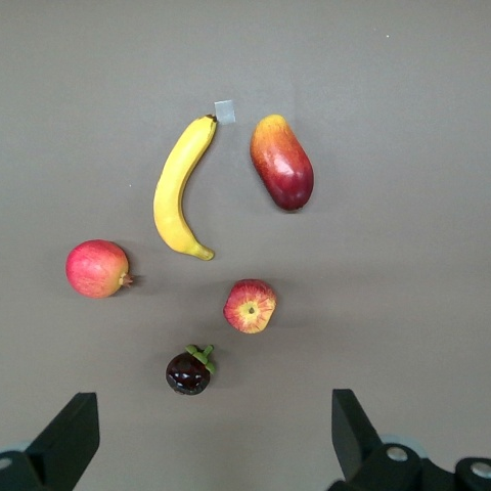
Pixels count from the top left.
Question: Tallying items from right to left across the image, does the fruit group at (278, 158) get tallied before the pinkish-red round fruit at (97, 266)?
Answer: yes

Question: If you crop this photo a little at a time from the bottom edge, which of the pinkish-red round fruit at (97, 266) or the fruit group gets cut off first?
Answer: the pinkish-red round fruit

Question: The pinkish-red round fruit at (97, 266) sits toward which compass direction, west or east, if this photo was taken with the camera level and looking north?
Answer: west

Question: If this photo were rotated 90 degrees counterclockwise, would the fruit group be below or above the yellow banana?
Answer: above

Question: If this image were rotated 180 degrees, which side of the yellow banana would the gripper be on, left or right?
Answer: left

